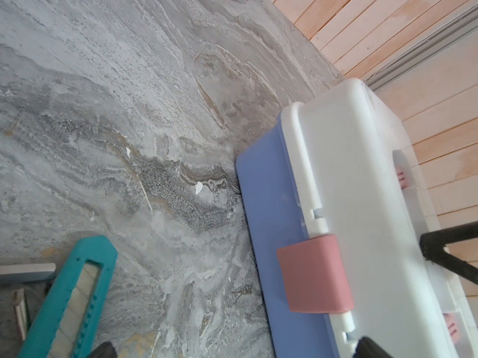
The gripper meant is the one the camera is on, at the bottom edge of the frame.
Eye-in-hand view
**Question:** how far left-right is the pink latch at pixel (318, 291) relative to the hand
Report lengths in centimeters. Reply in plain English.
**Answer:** Lining my fingers up with the pink latch at pixel (318, 291) takes a sideways move of 6.0 cm to the right.

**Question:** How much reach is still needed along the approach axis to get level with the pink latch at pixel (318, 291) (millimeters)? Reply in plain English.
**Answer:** Along where the gripper points, the separation between its tips and the pink latch at pixel (318, 291) is 71 mm.

